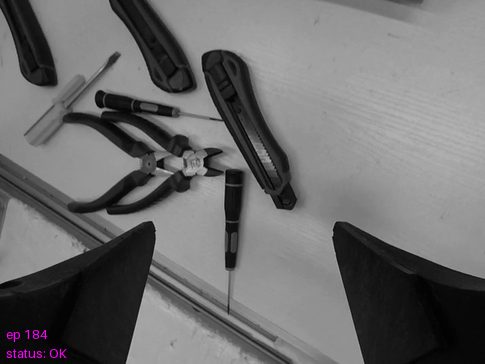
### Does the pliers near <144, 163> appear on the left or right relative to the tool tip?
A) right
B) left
B) left

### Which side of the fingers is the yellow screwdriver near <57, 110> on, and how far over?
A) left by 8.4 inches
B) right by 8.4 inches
A) left by 8.4 inches

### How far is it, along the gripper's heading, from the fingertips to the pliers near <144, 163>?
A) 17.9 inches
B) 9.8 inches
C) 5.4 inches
C) 5.4 inches

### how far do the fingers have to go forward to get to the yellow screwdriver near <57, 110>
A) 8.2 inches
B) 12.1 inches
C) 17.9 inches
A) 8.2 inches

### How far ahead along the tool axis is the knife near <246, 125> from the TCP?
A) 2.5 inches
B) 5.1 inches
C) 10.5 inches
B) 5.1 inches

